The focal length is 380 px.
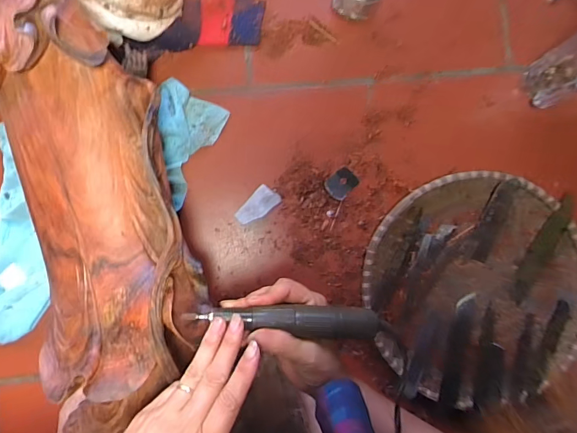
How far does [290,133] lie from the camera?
1.894ft

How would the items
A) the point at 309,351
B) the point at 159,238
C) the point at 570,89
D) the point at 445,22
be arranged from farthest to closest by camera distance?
the point at 445,22 > the point at 570,89 > the point at 159,238 > the point at 309,351

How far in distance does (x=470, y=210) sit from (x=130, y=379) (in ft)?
1.666

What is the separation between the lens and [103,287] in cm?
34.2

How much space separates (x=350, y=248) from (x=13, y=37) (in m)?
0.472

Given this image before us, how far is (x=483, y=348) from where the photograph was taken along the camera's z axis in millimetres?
579

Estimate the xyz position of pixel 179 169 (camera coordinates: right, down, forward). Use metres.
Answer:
(-0.160, -0.069, 0.536)

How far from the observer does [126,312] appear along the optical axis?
0.333 metres

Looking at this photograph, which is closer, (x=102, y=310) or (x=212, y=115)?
(x=102, y=310)

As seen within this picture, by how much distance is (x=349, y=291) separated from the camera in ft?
1.902

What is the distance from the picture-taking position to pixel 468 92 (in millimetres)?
626

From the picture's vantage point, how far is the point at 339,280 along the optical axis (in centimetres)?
57.4

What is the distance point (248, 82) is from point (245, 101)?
3.1cm

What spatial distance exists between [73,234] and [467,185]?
1.711ft

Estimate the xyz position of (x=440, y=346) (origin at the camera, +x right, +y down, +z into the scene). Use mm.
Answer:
(221, 192, 573)

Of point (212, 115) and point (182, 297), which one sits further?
point (212, 115)

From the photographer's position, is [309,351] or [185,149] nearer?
[309,351]

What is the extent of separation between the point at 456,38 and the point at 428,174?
0.238 m

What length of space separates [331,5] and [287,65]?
0.111 m

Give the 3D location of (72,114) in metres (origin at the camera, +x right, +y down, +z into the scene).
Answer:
(-0.202, -0.096, 0.335)

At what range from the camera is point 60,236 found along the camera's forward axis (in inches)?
13.66

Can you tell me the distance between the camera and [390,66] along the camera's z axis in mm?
589

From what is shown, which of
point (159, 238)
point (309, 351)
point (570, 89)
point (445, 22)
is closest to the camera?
point (309, 351)
